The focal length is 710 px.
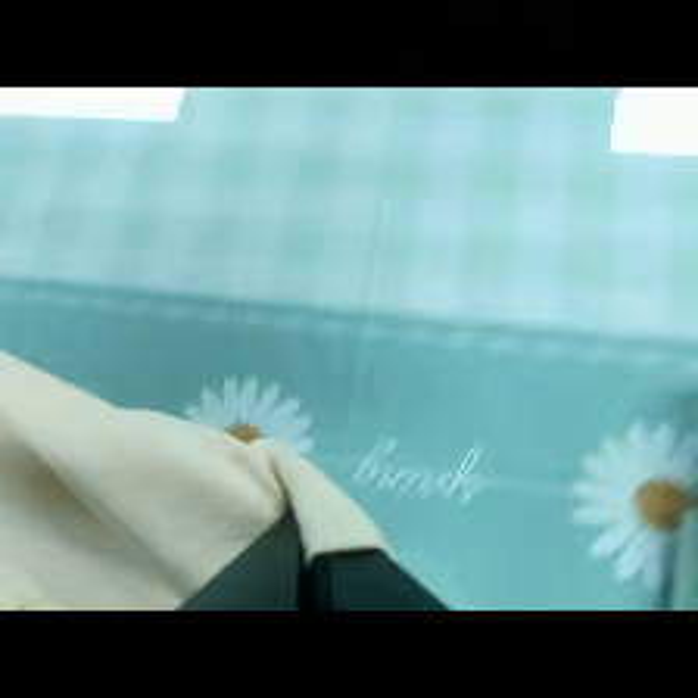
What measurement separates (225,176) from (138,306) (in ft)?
0.49

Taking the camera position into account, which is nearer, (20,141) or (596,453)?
(596,453)

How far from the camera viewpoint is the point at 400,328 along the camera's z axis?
595 mm

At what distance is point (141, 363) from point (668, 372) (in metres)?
0.43

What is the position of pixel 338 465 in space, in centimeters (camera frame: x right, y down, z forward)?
(2.8, 6.2, 56.7)

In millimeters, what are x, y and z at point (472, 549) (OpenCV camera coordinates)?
(126, 121, 534)

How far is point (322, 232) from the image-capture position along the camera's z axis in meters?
0.64

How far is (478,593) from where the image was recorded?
1.721 feet

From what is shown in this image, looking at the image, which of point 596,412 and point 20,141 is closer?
point 596,412

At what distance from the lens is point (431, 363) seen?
1.902 ft

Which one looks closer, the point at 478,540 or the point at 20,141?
the point at 478,540

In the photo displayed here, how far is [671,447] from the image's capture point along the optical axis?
0.53 m

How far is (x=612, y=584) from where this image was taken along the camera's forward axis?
0.51 meters

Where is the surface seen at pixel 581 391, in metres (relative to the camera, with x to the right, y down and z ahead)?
(0.214, 0.002, 0.550)

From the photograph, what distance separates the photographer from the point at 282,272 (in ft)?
2.07

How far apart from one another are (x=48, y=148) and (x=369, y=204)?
0.33 m

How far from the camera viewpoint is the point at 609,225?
589mm

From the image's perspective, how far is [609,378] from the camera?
54.9 centimetres

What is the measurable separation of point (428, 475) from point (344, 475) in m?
0.07

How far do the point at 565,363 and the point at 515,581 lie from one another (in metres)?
0.17

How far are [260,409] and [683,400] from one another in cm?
32.5
